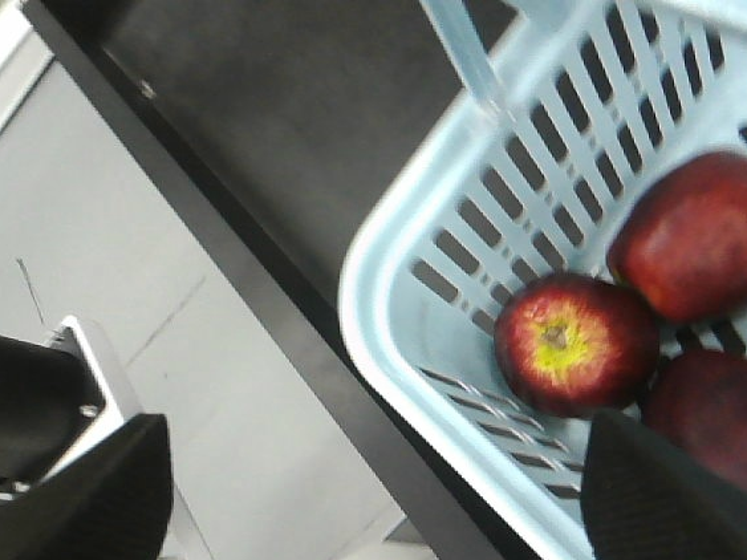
Input: Report the 3D vector pointing from the gripper's fingertips to the dark red apple. Axes: x forward, y left, z up. Units: centimetres.
Output: (15.1, -13.5, 5.3)
